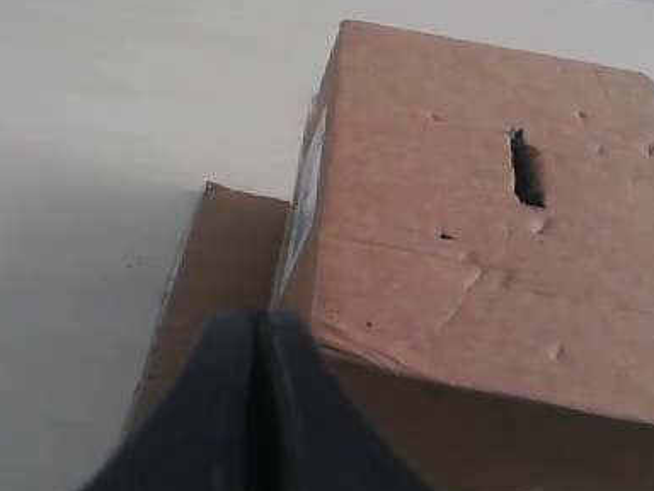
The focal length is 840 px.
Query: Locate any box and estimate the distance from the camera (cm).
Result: (513, 271), 25cm
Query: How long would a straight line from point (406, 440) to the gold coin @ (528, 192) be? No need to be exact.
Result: The camera can't see the gold coin from here.
